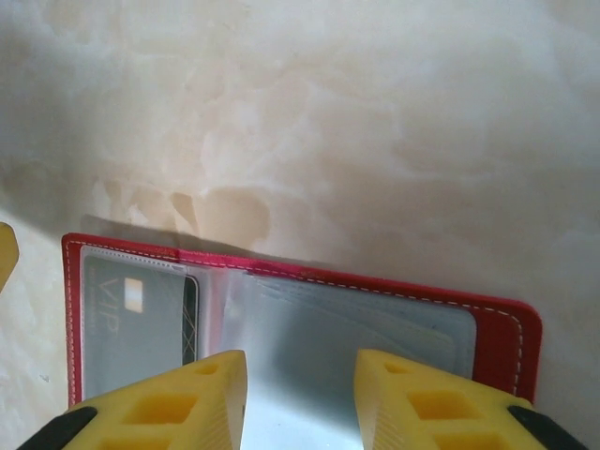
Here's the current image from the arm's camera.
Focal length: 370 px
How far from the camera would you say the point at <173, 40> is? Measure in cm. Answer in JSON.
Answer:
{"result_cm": 12.1}
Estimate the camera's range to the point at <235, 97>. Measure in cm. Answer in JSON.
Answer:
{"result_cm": 11.1}
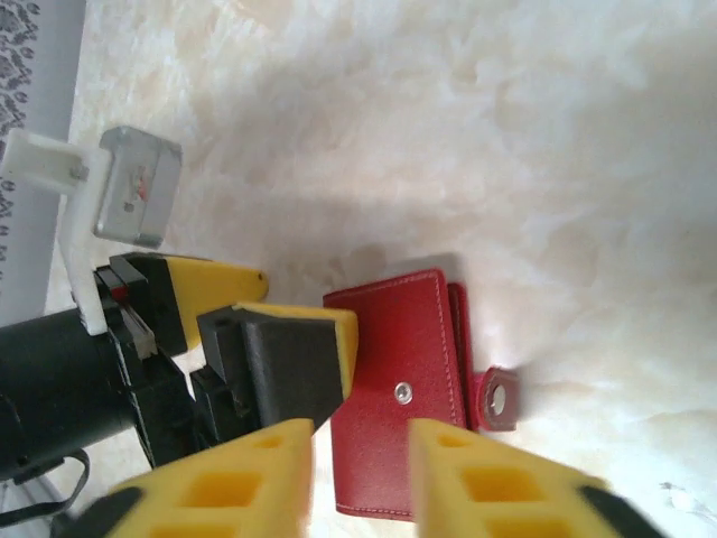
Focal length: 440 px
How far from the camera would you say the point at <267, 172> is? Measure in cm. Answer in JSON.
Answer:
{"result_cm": 29.2}
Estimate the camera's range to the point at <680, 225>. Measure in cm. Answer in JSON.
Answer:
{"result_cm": 14.7}
